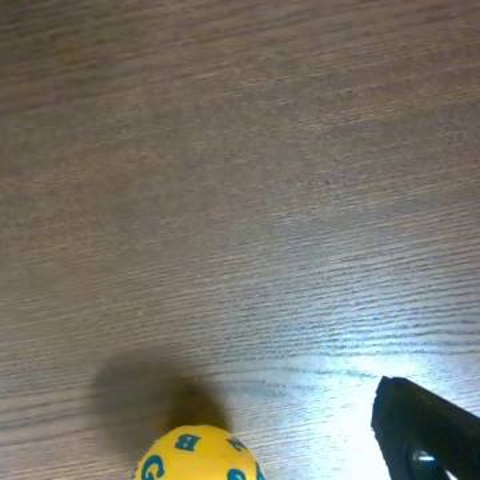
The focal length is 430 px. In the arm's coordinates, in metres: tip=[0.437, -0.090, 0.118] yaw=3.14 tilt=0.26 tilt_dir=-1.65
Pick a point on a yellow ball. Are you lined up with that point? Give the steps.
Yellow ball: pixel (198, 454)
Where the gripper would land: (173, 265)
Offset right in the picture ≈ 0.011 m
Offset up in the picture ≈ -0.077 m
Picture right, in the arm's axes = (cos(yaw), sin(yaw)) = (cos(3.14), sin(3.14)) = (-1.000, 0.002)
Picture up, in the arm's axes = (-sin(yaw), cos(yaw)) = (-0.002, -1.000)
Move = offset right · picture right + offset up · picture up = 0.011 · (-1.000, 0.002) + (-0.077) · (-0.002, -1.000) = (-0.011, 0.077) m
Goal = tip + move = (0.437, -0.090) + (-0.011, 0.077) = (0.426, -0.013) m
Length of the move = √((-0.011)² + 0.077²) = 0.078 m
Lined up (within 0.02 m)? 0.078 ≥ 0.02, so no
